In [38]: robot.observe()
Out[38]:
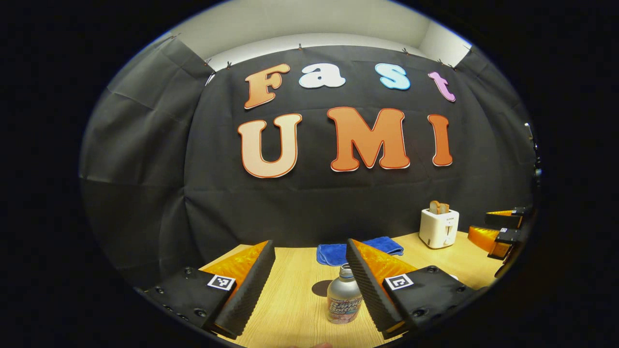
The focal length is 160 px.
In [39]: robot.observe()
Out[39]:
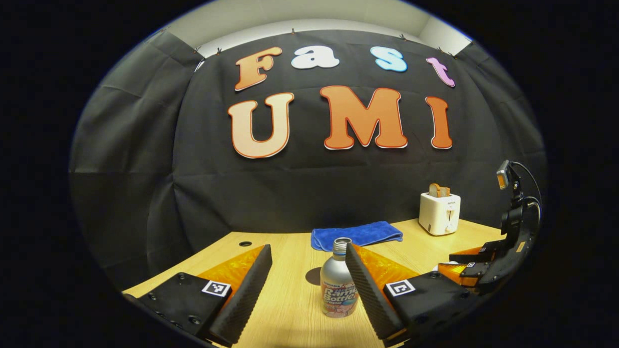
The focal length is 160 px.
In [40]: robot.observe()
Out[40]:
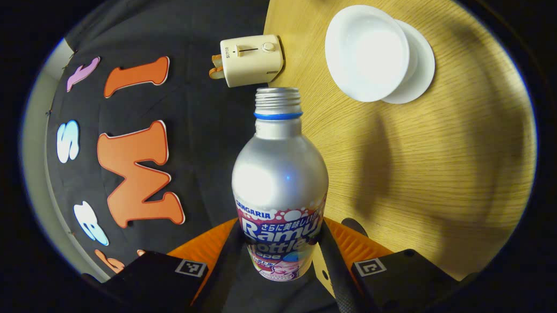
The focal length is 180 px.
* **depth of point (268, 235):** 9.6 cm.
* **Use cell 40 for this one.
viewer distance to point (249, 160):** 9.2 cm.
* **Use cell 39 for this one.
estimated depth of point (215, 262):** 36.5 cm.
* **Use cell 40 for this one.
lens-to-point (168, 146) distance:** 43.9 cm.
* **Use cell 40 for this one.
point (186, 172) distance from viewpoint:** 45.1 cm.
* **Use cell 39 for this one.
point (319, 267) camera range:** 37.1 cm.
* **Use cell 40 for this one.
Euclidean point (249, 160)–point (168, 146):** 46.8 cm.
